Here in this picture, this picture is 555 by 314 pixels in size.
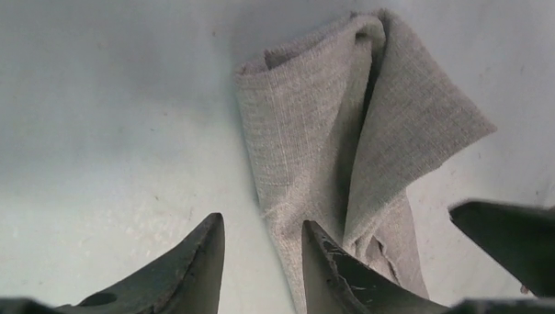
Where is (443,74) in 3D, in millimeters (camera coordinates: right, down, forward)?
(69, -34, 169)

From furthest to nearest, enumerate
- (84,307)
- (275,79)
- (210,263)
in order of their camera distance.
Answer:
(275,79) > (210,263) > (84,307)

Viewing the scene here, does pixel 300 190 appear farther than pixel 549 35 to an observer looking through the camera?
No

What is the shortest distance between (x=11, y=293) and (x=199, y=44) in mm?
120

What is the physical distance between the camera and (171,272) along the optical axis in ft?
0.295

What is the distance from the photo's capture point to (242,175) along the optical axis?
0.628 ft

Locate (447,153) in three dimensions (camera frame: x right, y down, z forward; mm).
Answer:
(69, -1, 163)

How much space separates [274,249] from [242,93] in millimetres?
103

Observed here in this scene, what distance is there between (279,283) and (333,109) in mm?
120

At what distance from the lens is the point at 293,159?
0.170 meters

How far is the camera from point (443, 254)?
1.203ft

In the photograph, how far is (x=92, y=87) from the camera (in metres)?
0.138

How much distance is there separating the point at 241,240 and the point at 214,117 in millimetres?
70

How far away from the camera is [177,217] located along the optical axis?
17.7 cm

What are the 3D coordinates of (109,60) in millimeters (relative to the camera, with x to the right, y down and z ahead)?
(-59, -34, 139)

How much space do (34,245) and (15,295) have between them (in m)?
0.022

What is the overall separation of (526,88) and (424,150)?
0.804 ft

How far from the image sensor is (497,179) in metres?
0.381

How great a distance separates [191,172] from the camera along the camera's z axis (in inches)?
6.86

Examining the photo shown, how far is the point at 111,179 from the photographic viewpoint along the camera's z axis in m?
0.153

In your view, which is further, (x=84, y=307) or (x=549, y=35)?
(x=549, y=35)

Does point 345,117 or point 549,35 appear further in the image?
point 549,35

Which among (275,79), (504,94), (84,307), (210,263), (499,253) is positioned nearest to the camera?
(84,307)
